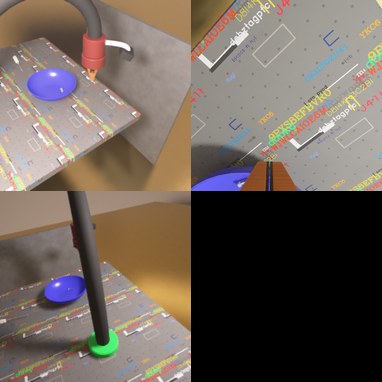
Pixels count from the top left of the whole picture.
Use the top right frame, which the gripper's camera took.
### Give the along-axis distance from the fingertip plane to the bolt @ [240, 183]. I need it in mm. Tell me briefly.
94 mm more.

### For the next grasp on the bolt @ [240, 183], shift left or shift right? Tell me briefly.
Left, as far as I can tell.

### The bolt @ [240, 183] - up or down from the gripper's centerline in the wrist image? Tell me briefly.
Down in the wrist-cam view.

